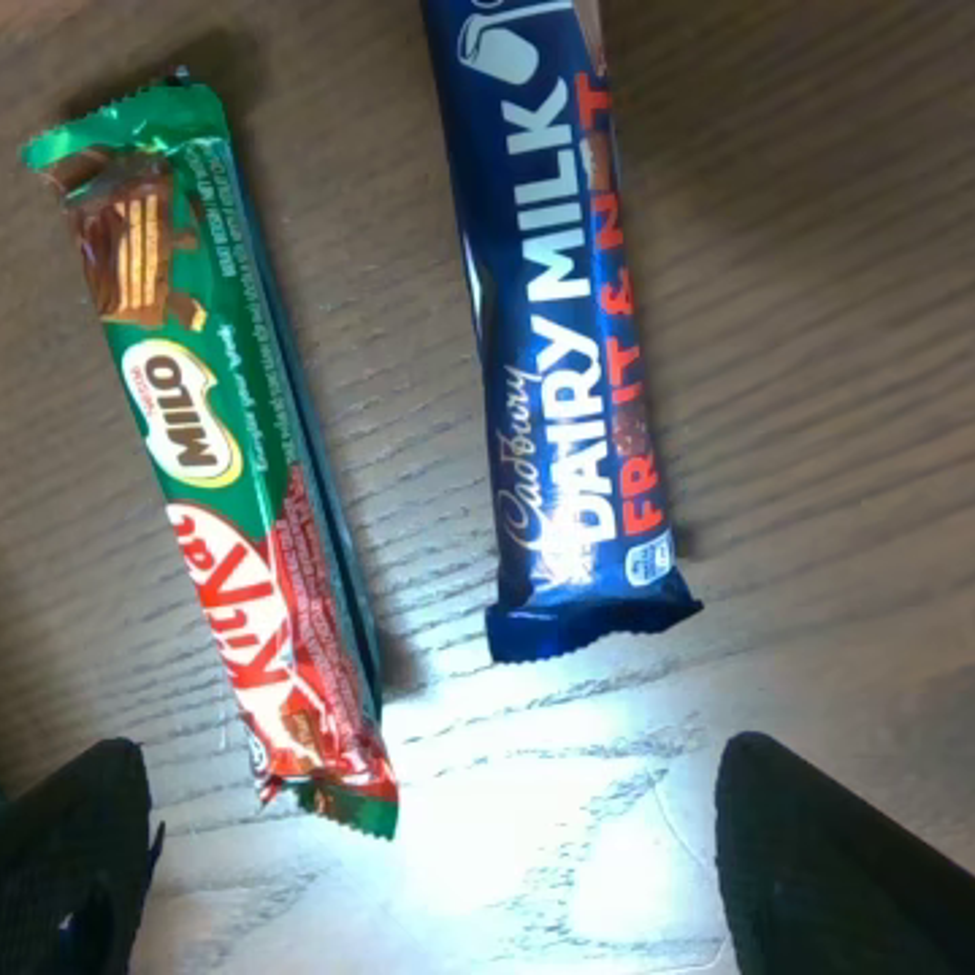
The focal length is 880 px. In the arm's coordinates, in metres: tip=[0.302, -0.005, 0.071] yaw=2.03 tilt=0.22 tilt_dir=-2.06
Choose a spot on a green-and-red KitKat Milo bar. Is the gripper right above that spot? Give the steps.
Green-and-red KitKat Milo bar: at (136, 163)
Spot straight below the gripper: (477, 555)
Gap right in the image ≈ -0.057 m
Gap up in the image ≈ 0.073 m
Image right, in the arm's axes = (cos(yaw), sin(yaw)) = (cos(2.03), sin(2.03)) = (-0.443, 0.896)
Image up, in the arm's axes = (-sin(yaw), cos(yaw)) = (-0.896, -0.443)
Move = gap right * image right + gap up * image up = -0.057 * (-0.443, 0.896) + 0.073 * (-0.896, -0.443) = (-0.040, -0.083) m
Goal = tip + move = (0.302, -0.005) + (-0.040, -0.083) = (0.262, -0.088) m
Distance to move = sqrt((-0.040)^2 + (-0.083)^2) = 0.092 m
Lined up (within 0.02 m)? 0.092 >= 0.02, so no
